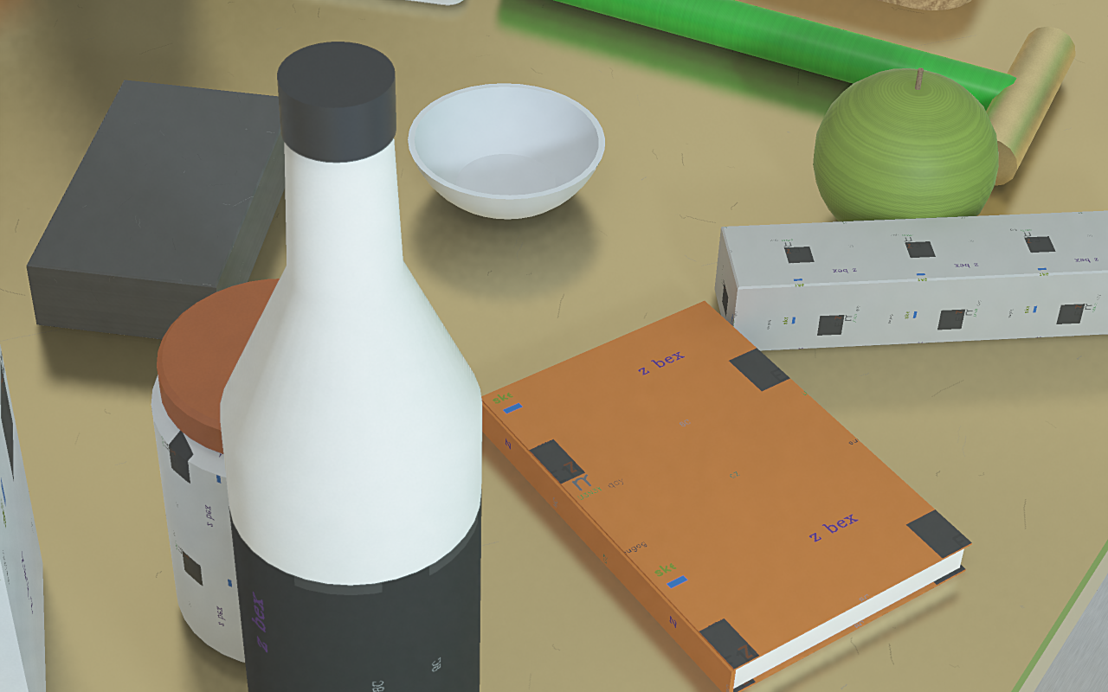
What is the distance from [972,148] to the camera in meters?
0.922

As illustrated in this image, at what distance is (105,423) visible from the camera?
865 mm

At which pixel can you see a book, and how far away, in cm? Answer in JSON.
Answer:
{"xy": [721, 494], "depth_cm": 82.2}

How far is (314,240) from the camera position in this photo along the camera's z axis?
1.801 feet

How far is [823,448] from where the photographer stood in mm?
844

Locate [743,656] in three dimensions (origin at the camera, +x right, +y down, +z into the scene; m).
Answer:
(0.069, 0.113, 0.761)

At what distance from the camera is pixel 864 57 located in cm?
104.9

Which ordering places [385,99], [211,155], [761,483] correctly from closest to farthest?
[385,99] < [761,483] < [211,155]

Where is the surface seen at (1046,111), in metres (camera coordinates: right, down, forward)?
(0.244, -0.116, 1.032)

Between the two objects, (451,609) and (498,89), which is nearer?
(451,609)

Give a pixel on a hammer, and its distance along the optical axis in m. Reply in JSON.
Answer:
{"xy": [867, 55], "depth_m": 1.049}

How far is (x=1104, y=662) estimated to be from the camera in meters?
1.888

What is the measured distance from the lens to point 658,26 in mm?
1090

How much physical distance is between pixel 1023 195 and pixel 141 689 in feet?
1.602

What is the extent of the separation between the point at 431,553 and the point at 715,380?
289 mm

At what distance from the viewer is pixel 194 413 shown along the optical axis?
69.6 centimetres

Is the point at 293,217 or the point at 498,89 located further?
the point at 498,89

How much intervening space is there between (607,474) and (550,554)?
4.0 centimetres

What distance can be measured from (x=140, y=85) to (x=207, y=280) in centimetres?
15.2
